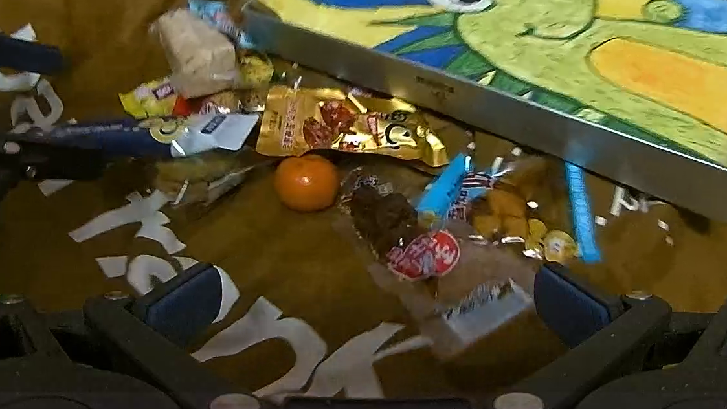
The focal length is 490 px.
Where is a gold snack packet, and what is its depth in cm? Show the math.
Location: (301, 120)
Opposite edges: (262, 119), (432, 130)
Span in the image = sqrt((432 - 262)^2 + (130 - 119)^2) = 170 px
Actual span ≈ 9.8 cm
Depth = focal length * actual span / span in the image = 490 * 9.8 / 170 = 28.2 cm
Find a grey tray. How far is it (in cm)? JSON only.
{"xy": [683, 178], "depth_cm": 20.2}
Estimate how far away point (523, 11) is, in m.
0.360
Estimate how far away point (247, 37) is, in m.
0.342
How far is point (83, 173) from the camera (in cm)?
18.1
